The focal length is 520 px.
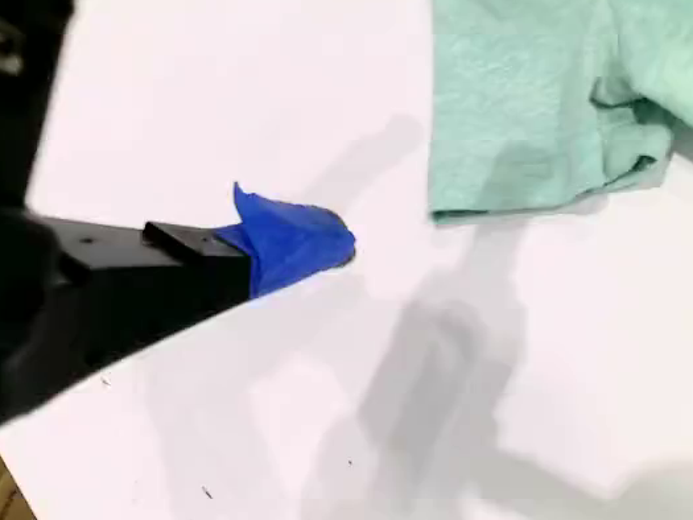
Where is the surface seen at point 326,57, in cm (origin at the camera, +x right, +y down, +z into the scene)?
(-0.6, -6.7, 17.4)

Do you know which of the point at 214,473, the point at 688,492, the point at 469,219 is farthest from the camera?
the point at 214,473

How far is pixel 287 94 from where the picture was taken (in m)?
0.18

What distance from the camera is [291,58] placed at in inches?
7.24

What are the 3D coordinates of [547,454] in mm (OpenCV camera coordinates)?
(47, 46, 118)

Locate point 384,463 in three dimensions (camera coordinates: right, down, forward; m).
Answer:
(0.011, 0.059, 0.147)

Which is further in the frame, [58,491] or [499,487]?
[58,491]

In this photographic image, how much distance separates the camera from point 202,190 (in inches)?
8.08

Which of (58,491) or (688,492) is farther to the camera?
(58,491)

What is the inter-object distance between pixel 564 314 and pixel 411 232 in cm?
4.9

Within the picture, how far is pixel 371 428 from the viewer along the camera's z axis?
5.98 inches

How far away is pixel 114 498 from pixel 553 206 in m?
0.22

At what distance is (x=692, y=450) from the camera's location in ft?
0.33

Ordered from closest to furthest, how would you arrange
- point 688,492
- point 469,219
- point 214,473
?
point 688,492 < point 469,219 < point 214,473

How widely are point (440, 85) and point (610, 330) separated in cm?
7.6

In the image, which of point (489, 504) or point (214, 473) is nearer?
point (489, 504)

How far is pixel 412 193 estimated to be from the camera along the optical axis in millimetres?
150

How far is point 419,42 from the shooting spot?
0.15 metres

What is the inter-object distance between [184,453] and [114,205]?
0.375 ft

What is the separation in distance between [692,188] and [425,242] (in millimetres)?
65

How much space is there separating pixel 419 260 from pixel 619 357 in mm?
57

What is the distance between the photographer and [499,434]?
127mm

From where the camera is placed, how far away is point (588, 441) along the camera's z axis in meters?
0.11
